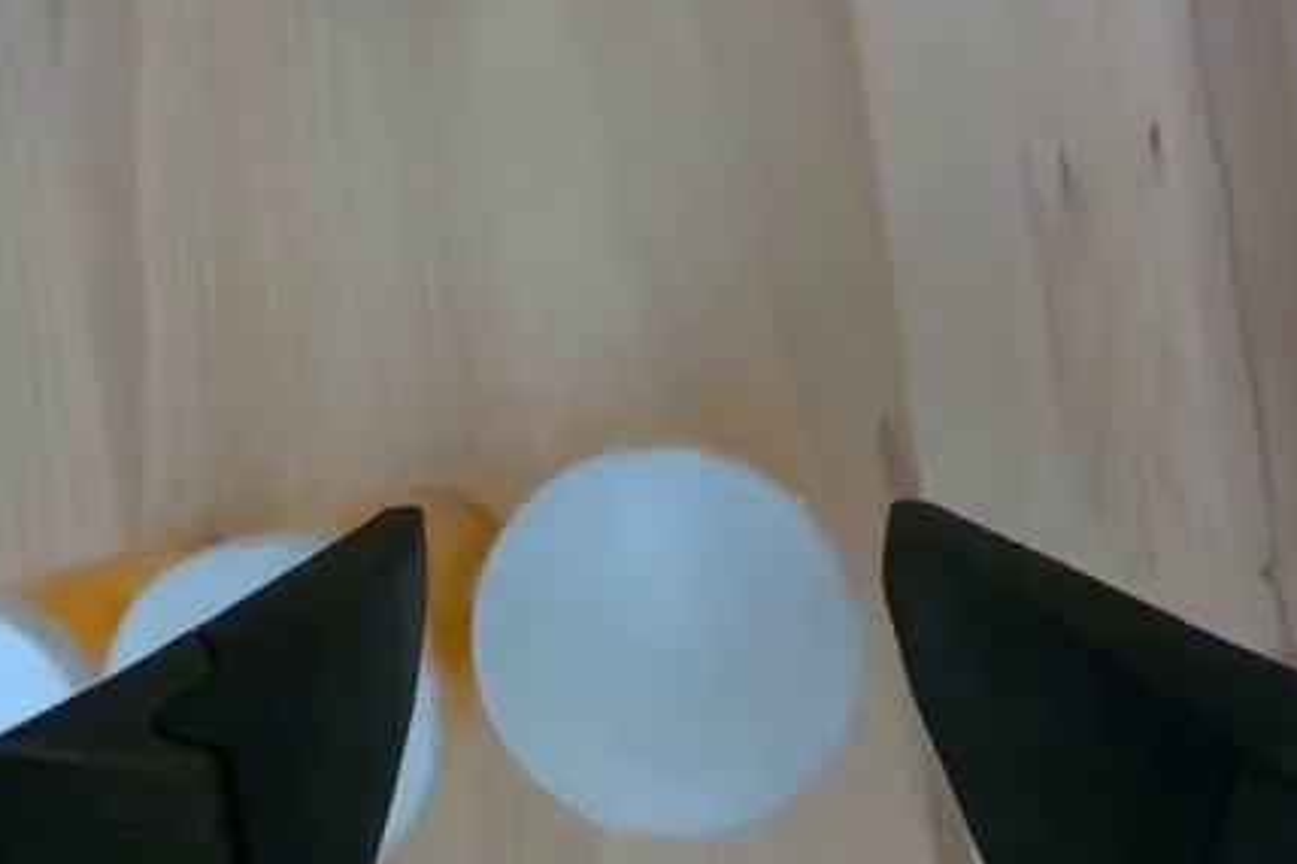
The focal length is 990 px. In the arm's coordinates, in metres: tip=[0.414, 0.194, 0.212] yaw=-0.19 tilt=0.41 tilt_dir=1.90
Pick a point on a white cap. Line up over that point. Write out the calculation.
White cap: pixel (665, 613)
Going straight down, the gripper lands at: (657, 550)
Gap right in the image: about 0.001 m
Gap up in the image: about -0.007 m
Image right, in the arm's axes = (cos(yaw), sin(yaw)) = (cos(-0.19), sin(-0.19)) = (0.982, -0.189)
Image up, in the arm's axes = (-sin(yaw), cos(yaw)) = (0.189, 0.982)
Move = gap right * image right + gap up * image up = 0.001 * (0.982, -0.189) + (-0.007) * (0.189, 0.982) = (0.000, -0.007) m
Target = tip + move = (0.414, 0.194) + (0.000, -0.007) = (0.414, 0.187) m
Length of the move = sqrt(0.000^2 + (-0.007)^2) = 0.007 m
Lined up already (within 0.02 m)? 0.007 < 0.02, so yes
